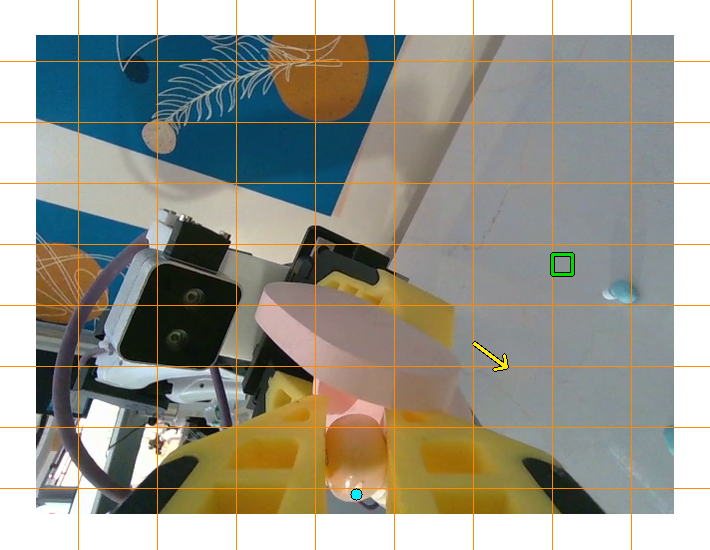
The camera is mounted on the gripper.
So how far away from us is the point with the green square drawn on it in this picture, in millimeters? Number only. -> 398
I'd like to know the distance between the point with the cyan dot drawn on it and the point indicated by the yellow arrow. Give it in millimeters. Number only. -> 390
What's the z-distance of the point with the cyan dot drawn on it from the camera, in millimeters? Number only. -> 85
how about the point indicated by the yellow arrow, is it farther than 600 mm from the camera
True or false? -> false
